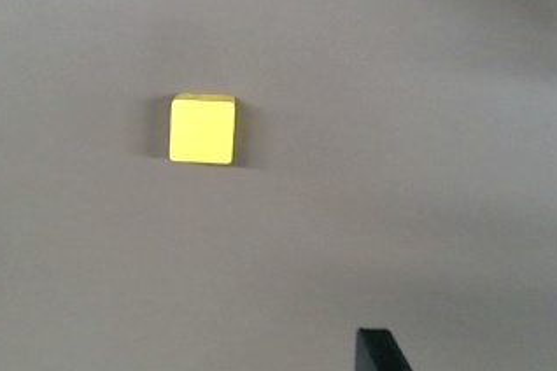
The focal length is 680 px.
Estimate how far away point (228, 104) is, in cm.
53.2
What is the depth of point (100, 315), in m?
0.61
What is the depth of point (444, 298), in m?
0.59
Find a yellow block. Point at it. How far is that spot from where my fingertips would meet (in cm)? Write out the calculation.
Where the fingertips would meet: pixel (162, 345), depth ≈ 16.4 cm
Yellow block: pixel (200, 130), depth ≈ 53.4 cm
Ahead = object depth - fingertip depth = 53.4 - 16.4 = 37.0 cm
Right of the fingertips ≈ 0.5 cm
Down from the fingertips ≈ -3.5 cm
Distance = sqrt(ahead^2 + right^2 + down^2) = sqrt(37.0^2 + 0.5^2 + (-3.5)^2) = 37.2 cm
